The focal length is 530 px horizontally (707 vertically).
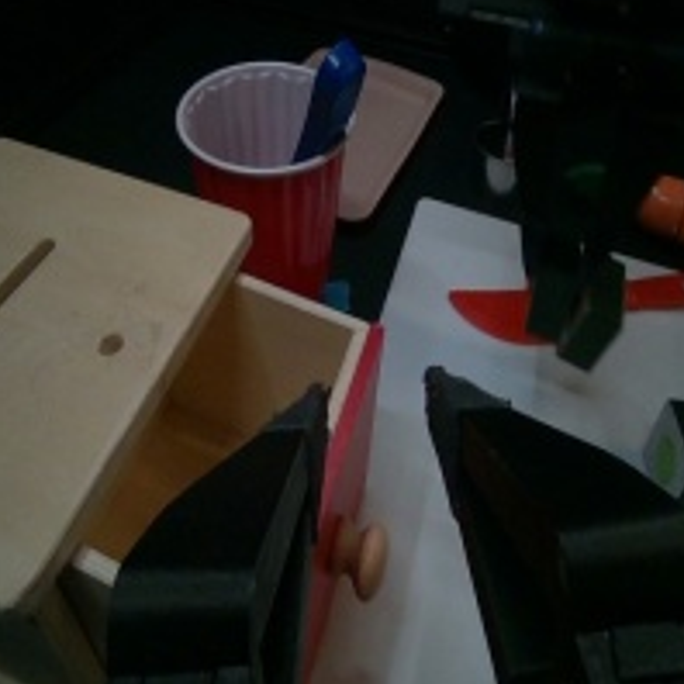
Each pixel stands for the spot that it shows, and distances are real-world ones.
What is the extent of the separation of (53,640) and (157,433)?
130 millimetres

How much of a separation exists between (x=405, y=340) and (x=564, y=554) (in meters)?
0.290

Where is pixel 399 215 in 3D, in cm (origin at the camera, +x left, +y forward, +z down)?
(-4.8, 44.1, -7.9)

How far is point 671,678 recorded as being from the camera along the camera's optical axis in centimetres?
6.5

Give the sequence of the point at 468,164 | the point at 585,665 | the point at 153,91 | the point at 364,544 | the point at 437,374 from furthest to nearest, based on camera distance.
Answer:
the point at 153,91
the point at 468,164
the point at 364,544
the point at 437,374
the point at 585,665

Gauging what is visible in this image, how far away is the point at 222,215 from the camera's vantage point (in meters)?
0.248

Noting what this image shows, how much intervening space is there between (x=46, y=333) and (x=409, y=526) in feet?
0.605

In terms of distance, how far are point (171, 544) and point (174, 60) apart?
1.982 feet

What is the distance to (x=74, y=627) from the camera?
0.187m

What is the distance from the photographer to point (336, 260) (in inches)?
16.10

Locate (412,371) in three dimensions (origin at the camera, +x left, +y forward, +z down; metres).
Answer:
(-0.046, 0.345, 0.014)

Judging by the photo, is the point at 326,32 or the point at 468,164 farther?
the point at 326,32

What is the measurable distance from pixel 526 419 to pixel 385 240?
32.4 cm

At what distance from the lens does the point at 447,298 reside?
0.382m

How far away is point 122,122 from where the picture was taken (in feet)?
1.707

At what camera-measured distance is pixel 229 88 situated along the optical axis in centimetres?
33.2

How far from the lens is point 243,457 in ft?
0.340

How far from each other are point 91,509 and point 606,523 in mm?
153

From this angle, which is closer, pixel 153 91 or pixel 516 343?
pixel 516 343

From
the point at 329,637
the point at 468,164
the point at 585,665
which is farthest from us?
the point at 468,164

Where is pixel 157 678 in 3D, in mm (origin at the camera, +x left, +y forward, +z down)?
(24, 71, 33)

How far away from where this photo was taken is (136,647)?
7.1 cm

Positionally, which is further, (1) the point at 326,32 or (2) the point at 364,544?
(1) the point at 326,32
